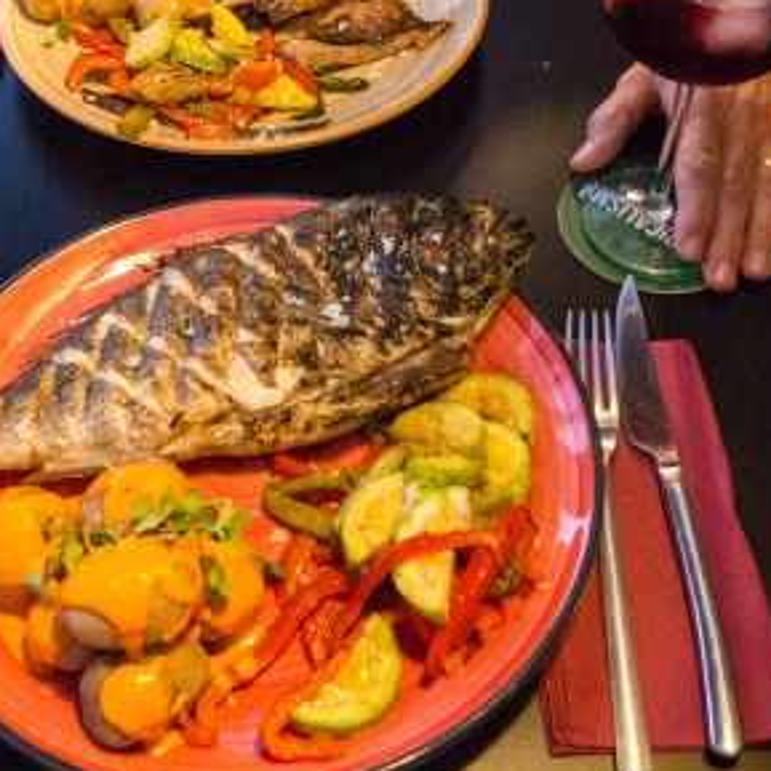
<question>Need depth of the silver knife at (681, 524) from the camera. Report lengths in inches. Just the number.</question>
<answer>22.0</answer>
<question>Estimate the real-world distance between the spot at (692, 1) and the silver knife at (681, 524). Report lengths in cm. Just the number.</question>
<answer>21.0</answer>
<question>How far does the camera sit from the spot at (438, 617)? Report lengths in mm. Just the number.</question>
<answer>504</answer>
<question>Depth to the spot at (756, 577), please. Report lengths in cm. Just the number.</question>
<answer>55.2</answer>
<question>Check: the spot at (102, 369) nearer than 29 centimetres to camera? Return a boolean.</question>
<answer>False</answer>
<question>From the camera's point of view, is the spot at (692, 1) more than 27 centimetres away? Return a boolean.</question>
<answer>True</answer>
